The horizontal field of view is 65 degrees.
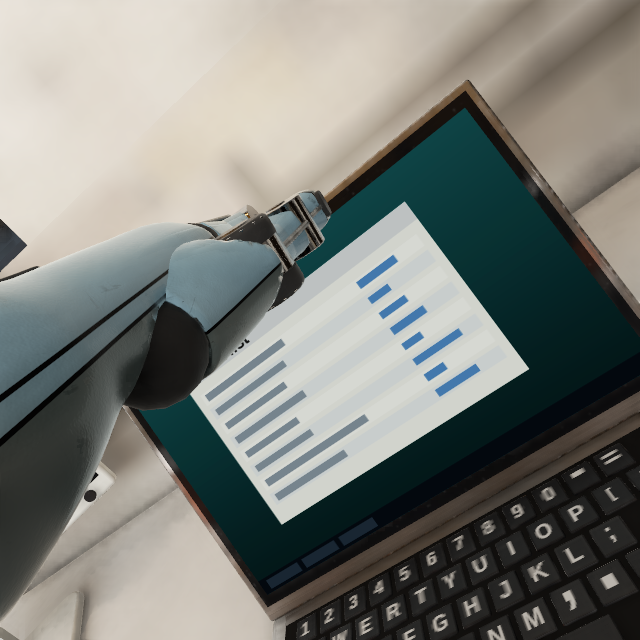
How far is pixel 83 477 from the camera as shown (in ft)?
0.24

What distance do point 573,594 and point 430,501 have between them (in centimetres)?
10.3

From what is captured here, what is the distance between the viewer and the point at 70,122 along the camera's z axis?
56.8 centimetres

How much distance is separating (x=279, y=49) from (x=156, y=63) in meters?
0.14

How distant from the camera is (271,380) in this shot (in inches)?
13.76

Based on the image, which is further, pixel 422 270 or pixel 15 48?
pixel 15 48

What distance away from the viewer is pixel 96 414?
74 millimetres

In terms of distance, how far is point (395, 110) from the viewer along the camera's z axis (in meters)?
0.56

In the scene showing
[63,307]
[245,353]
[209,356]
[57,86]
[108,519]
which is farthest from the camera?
[108,519]

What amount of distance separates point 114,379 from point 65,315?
1.3 cm

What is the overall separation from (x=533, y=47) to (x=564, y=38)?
3.2 cm

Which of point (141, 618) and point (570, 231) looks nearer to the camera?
point (570, 231)

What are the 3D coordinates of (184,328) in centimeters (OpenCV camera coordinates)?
(-2.9, 0.2, 10.6)

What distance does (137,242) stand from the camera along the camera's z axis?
0.12m

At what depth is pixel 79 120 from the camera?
22.31 inches

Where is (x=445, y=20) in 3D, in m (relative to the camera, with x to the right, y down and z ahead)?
(0.132, -0.314, 0.524)

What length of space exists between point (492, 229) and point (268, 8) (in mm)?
381

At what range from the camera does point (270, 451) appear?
0.35 metres

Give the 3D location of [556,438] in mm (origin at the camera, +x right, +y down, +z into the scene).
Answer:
(147, 74, 311)

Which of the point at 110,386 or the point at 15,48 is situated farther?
the point at 15,48

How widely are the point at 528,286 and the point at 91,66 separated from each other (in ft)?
1.69

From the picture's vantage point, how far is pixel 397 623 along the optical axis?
298 millimetres

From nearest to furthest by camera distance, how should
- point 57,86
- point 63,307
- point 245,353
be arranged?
point 63,307
point 245,353
point 57,86
